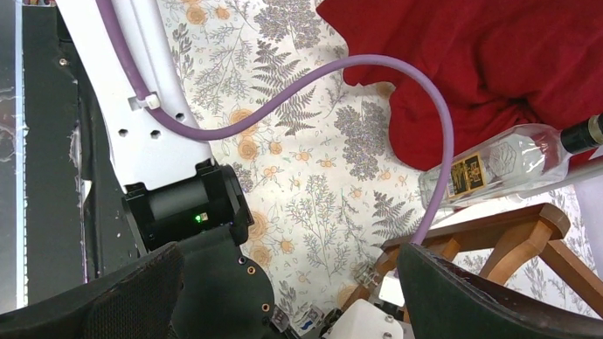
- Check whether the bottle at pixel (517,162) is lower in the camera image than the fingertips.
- no
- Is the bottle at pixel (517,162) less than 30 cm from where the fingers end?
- no
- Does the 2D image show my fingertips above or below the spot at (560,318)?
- above
